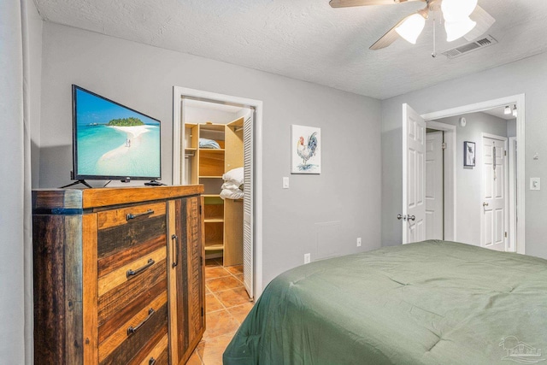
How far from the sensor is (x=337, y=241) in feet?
11.1

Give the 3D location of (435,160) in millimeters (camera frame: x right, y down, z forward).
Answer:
(2516, -345, 4105)

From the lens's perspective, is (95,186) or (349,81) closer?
(95,186)

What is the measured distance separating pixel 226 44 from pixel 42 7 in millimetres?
1236

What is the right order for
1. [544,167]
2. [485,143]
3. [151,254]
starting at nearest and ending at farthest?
[151,254], [544,167], [485,143]

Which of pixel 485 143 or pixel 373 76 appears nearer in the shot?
pixel 373 76

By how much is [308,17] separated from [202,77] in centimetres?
114

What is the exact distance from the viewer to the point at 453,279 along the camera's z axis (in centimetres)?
127

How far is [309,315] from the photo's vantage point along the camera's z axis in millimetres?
1111

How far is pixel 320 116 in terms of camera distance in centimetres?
326

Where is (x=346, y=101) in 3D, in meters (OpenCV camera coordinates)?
(0.97, -1.07, 3.50)

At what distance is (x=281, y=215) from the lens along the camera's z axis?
2955mm

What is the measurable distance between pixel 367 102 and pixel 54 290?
381 cm

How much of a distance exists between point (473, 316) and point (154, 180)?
76.9 inches

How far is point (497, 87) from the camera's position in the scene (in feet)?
8.95

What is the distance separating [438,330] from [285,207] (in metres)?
2.18

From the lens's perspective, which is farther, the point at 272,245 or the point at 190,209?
the point at 272,245

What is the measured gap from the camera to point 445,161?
158 inches

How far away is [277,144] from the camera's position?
9.62 ft

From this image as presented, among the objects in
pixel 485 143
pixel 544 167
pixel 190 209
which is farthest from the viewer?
pixel 485 143

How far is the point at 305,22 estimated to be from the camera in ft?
6.36

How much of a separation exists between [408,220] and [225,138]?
2733 mm

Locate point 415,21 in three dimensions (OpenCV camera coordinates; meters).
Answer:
(0.81, -0.92, 1.51)
